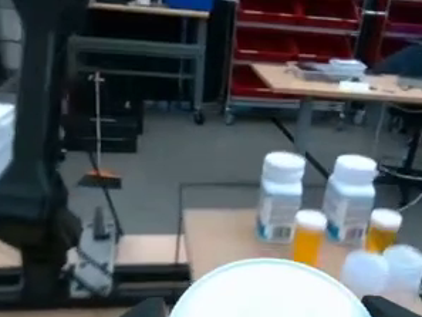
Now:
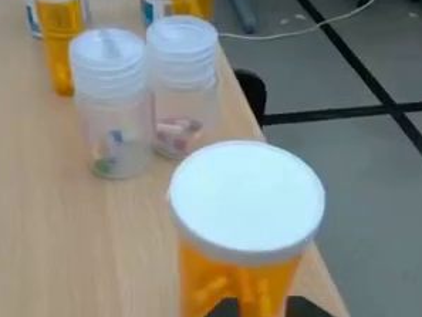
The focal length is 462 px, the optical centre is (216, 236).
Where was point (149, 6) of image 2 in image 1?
[336, 228]
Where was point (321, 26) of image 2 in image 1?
hidden
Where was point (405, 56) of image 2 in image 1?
out of view
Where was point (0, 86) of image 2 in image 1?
hidden
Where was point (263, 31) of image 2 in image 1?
hidden
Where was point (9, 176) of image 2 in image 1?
out of view
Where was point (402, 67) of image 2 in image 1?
out of view
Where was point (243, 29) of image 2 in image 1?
hidden
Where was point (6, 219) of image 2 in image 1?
out of view
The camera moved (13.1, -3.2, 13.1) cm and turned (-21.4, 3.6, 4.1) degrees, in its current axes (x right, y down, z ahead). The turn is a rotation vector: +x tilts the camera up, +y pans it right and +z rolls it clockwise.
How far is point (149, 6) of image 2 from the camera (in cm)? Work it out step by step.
Same point in image 1: (336, 228)
Lens distortion: small
Corrected for the turn = (336, 228) rotated by (21.4, -3.6, -4.1) degrees = (306, 39)
Disparity in x = 306 - 149 = 157 px
Pixels from centre = 306 - 216 = 90 px
Depth = (focal length · move right - pixels from centre · move ahead) / disparity = (462 · 13.1 - 90 · 13.1) / 157 = (6052.2 - 1179) / 157 = 4873.2 / 157 = 31.0 cm
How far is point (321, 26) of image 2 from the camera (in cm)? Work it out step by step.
Same point in image 1: hidden, so can't triangulate
Depth by eye ≈ 246.4 cm
